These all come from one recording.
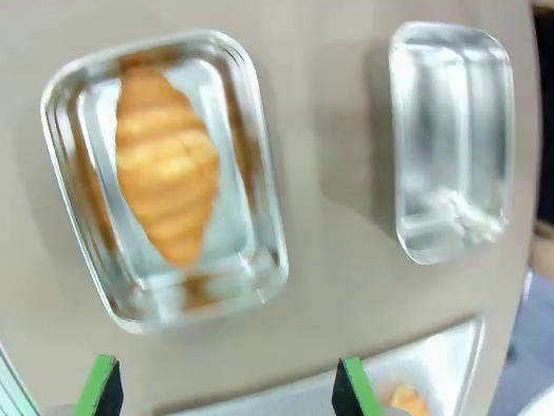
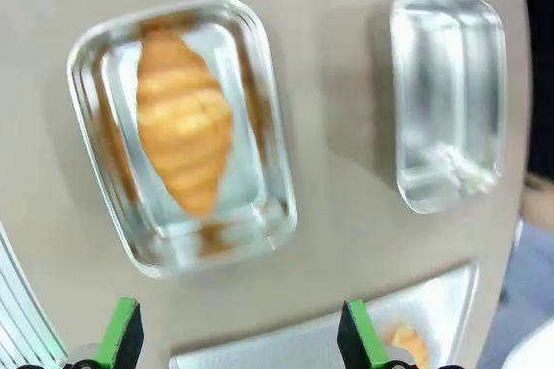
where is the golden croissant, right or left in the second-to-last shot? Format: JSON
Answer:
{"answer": "left"}
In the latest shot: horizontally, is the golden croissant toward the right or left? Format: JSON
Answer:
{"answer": "left"}
